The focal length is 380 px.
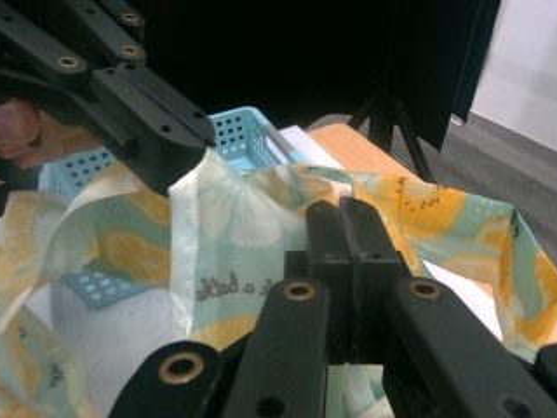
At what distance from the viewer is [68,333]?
407mm

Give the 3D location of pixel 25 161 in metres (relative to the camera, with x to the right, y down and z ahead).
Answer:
(-0.112, -0.021, 0.174)

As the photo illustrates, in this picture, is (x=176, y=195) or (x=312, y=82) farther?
(x=312, y=82)

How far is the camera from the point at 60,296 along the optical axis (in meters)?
0.443

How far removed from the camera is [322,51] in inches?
55.01

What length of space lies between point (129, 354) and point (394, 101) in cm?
136.9

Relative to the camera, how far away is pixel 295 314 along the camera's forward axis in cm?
6.4

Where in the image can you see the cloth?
(232,227)

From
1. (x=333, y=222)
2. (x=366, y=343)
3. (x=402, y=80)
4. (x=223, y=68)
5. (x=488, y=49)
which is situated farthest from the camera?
(x=488, y=49)

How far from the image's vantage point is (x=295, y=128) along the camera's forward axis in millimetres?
681

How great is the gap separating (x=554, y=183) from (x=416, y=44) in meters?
0.791

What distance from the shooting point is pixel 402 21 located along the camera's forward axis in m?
1.303

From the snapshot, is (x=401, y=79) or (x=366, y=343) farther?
(x=401, y=79)

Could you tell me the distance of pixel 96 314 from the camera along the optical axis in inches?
16.61

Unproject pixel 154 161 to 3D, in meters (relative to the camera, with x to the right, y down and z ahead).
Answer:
(-0.036, -0.014, 0.113)

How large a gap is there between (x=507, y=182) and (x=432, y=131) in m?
0.410

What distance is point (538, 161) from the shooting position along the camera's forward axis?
1542mm

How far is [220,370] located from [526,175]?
1788mm
